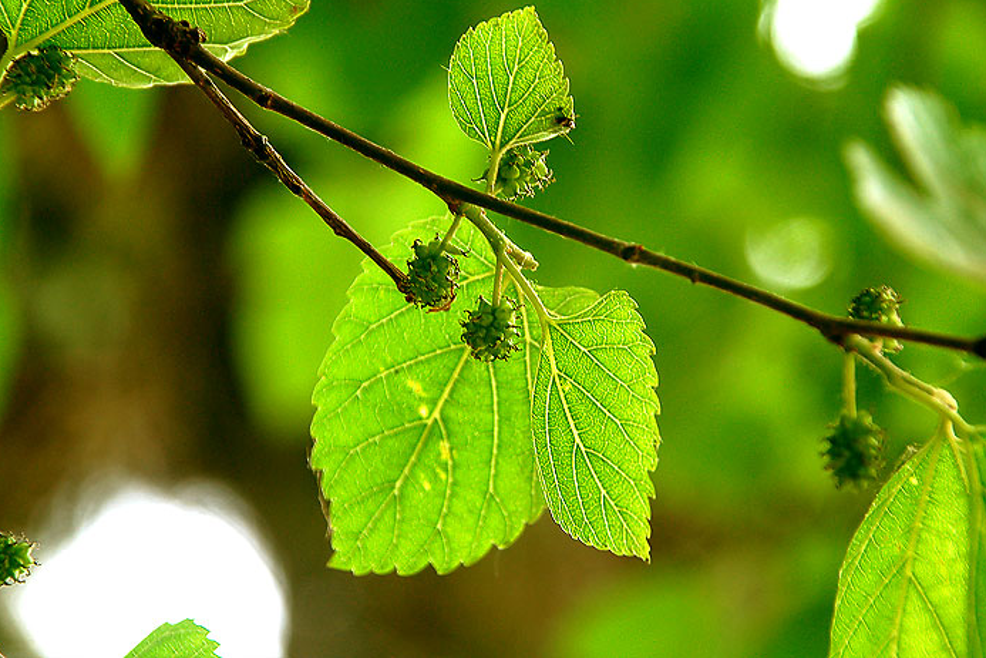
(1) Check whether the distance from the camera to the bumpy green fruit at (854, 450) exceeds 6 in. Reply YES or NO.
Solution: YES
(2) please estimate depth for the leaf petiole at (908, 382)
Measure in inches. Digits only.
Solution: 9.0
(3) Tell me how far it is between the bumpy green fruit at (854, 450) and the green leaf at (423, 426). Measure in inches. Digits only.
Solution: 2.9
